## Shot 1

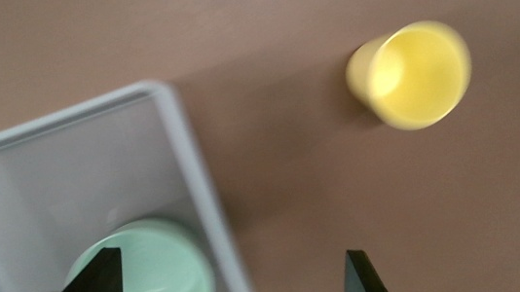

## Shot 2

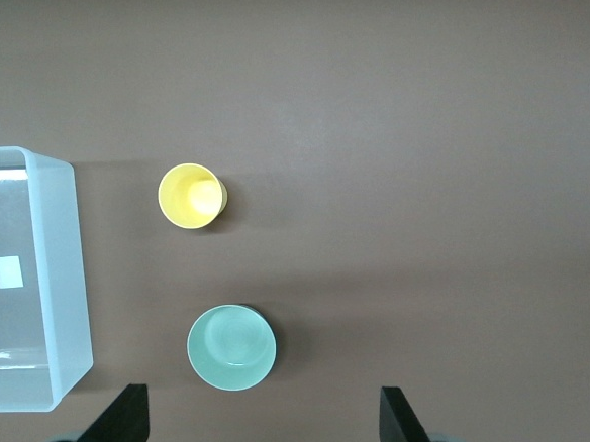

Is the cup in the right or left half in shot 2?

left

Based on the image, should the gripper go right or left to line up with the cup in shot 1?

right

